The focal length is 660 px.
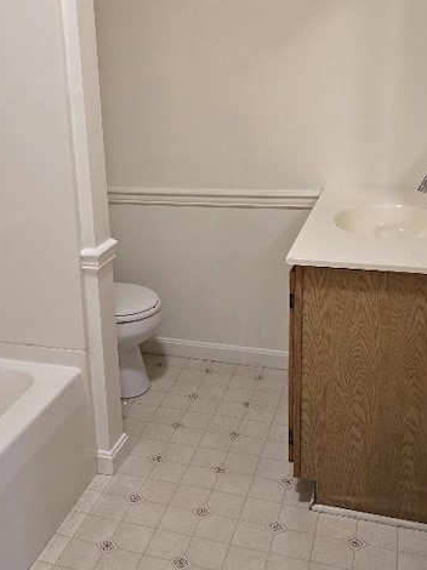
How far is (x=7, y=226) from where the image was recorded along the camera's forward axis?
212 centimetres

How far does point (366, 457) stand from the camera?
6.93ft

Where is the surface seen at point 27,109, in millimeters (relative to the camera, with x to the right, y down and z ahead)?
(-574, -541, 1967)

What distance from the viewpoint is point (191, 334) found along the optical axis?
3.19m

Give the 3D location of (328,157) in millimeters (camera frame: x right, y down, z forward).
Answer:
(464, -524, 2718)

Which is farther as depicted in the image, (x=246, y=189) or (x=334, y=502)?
(x=246, y=189)

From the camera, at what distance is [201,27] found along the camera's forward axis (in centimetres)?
267

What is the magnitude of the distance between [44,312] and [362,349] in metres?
1.02

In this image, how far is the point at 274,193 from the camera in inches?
111

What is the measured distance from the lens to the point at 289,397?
2097 mm

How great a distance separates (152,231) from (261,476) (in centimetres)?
122

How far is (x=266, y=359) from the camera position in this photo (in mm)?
3111

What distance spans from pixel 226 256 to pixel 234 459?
3.03 feet

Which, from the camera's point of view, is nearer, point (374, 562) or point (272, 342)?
point (374, 562)

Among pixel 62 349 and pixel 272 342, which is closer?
pixel 62 349

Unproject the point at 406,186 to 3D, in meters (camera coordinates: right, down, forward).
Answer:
(0.76, -0.39, 2.66)

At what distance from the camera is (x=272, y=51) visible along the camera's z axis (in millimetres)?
2634

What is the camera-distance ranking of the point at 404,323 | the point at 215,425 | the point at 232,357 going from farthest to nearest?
the point at 232,357 > the point at 215,425 > the point at 404,323

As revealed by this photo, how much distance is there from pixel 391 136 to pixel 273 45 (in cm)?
59

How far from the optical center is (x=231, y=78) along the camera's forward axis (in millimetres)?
2712

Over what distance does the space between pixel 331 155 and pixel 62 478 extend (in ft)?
5.26

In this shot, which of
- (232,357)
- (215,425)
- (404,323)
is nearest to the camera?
(404,323)

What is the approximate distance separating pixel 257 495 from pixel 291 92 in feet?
5.03
